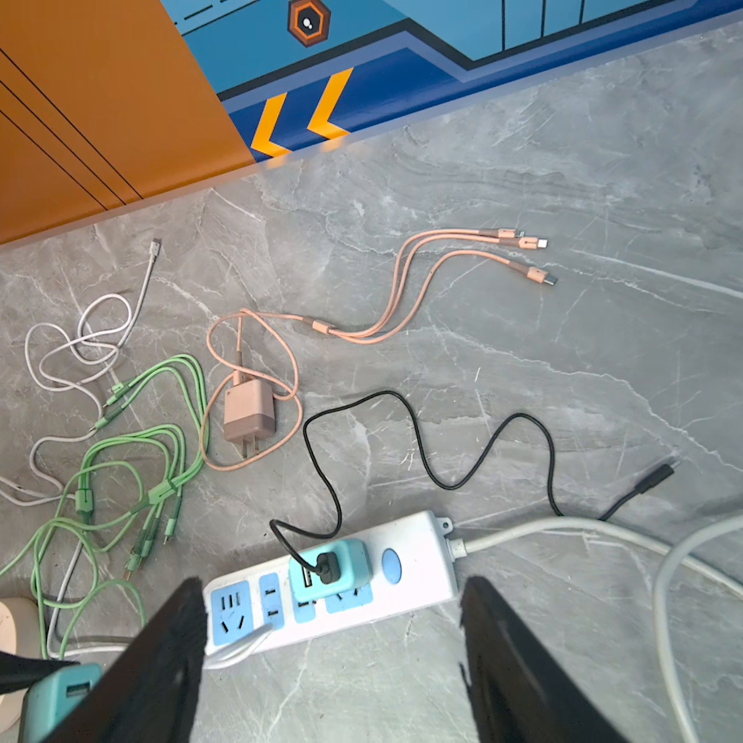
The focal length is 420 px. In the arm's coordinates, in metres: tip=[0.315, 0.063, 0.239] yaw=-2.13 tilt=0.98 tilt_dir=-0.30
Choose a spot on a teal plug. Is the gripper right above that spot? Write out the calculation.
Teal plug: pixel (344, 555)
Going straight down, the gripper lands at: (448, 594)
Gap right in the image ~ -0.052 m
Gap up in the image ~ 0.018 m
Image right, in the arm's axes = (cos(yaw), sin(yaw)) = (cos(-2.13), sin(-2.13)) = (-0.531, -0.848)
Image up, in the arm's axes = (-sin(yaw), cos(yaw)) = (0.848, -0.531)
Move = gap right * image right + gap up * image up = -0.052 * (-0.531, -0.848) + 0.018 * (0.848, -0.531) = (0.043, 0.035) m
Goal = tip + move = (0.315, 0.063) + (0.043, 0.035) = (0.358, 0.098) m
Distance to move = sqrt(0.043**2 + 0.035**2) = 0.055 m
Lined up (within 0.02 m)? 0.055 >= 0.02, so no
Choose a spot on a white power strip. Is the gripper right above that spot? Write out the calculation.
White power strip: pixel (249, 597)
Going straight down, the gripper lands at: (448, 594)
Gap right in the image ~ -0.142 m
Gap up in the image ~ -0.004 m
Image right, in the arm's axes = (cos(yaw), sin(yaw)) = (cos(-2.13), sin(-2.13)) = (-0.531, -0.848)
Image up, in the arm's axes = (-sin(yaw), cos(yaw)) = (0.848, -0.531)
Move = gap right * image right + gap up * image up = -0.142 * (-0.531, -0.848) + (-0.004) * (0.848, -0.531) = (0.072, 0.123) m
Goal = tip + move = (0.315, 0.063) + (0.072, 0.123) = (0.387, 0.186) m
Distance to move = sqrt(0.072**2 + 0.123**2) = 0.143 m
Lined up (within 0.02 m)? 0.143 >= 0.02, so no
